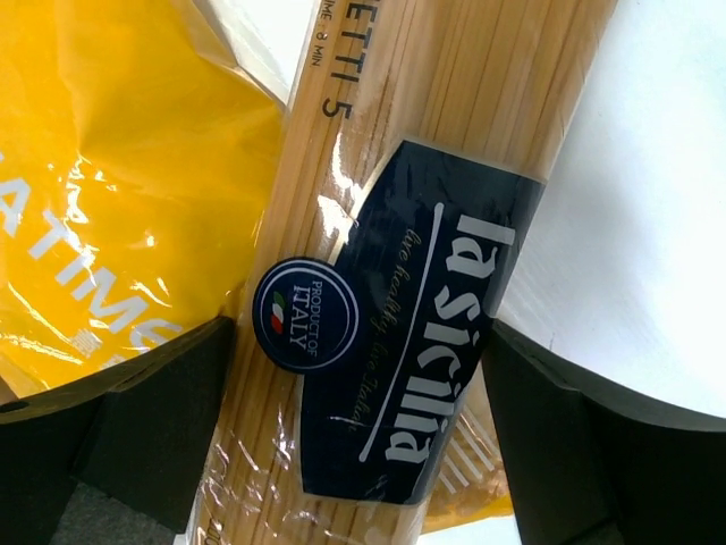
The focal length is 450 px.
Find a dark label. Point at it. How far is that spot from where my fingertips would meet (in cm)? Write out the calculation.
Where the fingertips would meet: at (355, 326), depth ≈ 14.9 cm
Dark label: at (427, 258), depth ≈ 11.9 cm
Forward = object depth - fingertip depth = 11.9 - 14.9 = -3.0 cm
Right of the fingertips ≈ 2.0 cm
Down from the fingertips ≈ -2.2 cm
Distance = √(forward² + right² + down²) = √((-3.0)² + 2.0² + (-2.2)²) = 4.2 cm
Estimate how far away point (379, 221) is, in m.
0.117
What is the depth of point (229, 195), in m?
0.135
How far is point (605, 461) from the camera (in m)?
0.067
